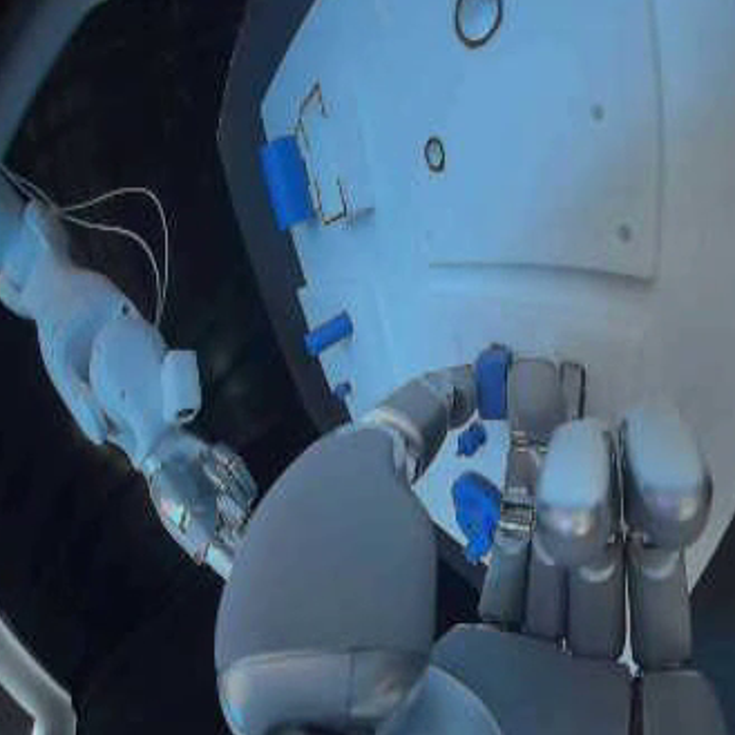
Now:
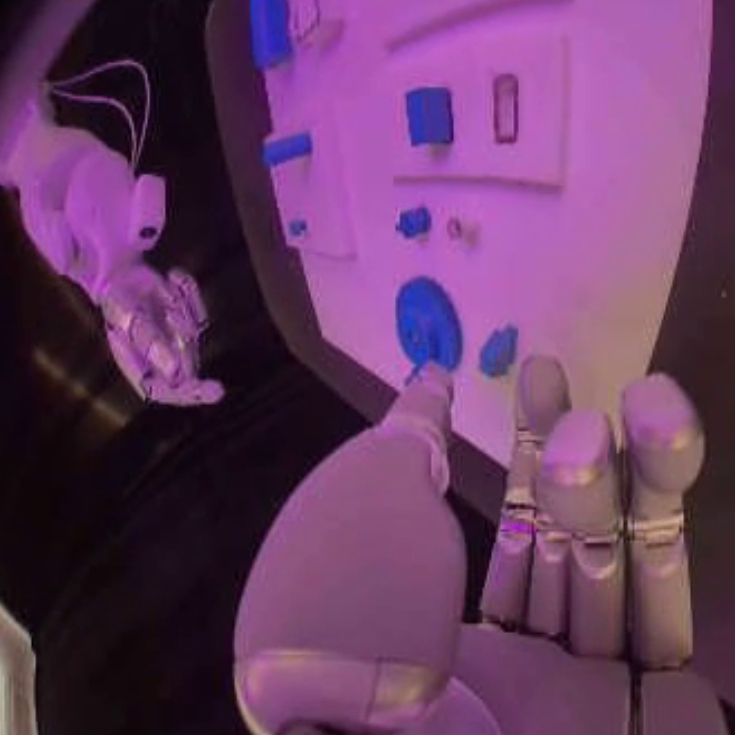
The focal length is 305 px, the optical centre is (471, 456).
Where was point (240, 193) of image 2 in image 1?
[270, 317]
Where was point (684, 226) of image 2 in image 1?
out of view
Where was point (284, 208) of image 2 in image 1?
[323, 365]
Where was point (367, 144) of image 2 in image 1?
[413, 346]
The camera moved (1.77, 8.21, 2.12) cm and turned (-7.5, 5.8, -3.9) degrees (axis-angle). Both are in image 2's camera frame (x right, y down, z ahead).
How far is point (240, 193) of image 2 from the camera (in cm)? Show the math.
Same point in image 1: (270, 317)
Lens distortion: too large to triangulate
Depth by eye ≈ 32.8 cm
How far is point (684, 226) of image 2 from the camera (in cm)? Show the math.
Same point in image 1: out of view, so can't triangulate
Depth by eye ≈ 8.9 cm
